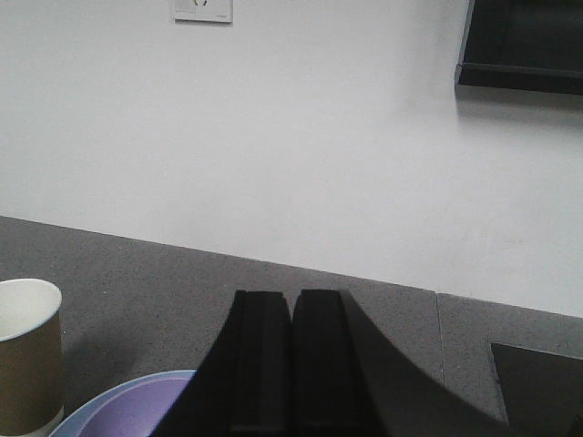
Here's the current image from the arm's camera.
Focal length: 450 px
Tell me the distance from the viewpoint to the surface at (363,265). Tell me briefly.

Looks like 0.695 m.

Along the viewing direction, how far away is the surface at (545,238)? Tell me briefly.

The surface at (545,238) sits about 0.612 m away.

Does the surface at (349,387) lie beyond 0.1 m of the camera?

no

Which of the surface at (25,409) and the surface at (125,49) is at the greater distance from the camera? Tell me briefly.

The surface at (125,49) is more distant.

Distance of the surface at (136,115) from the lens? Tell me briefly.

Looks like 0.697 m.

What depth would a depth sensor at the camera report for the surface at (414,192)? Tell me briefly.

0.633 m from the camera.

